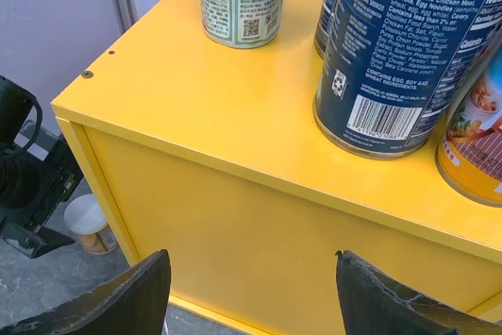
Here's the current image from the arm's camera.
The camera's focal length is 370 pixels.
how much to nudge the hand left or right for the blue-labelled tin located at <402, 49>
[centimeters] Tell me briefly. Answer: From here, 7.3 centimetres right.
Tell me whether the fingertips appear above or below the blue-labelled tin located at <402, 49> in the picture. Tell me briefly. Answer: In the picture, the fingertips are below the blue-labelled tin located at <402, 49>.
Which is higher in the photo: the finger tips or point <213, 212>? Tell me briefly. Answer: Point <213, 212> is higher in the photo.
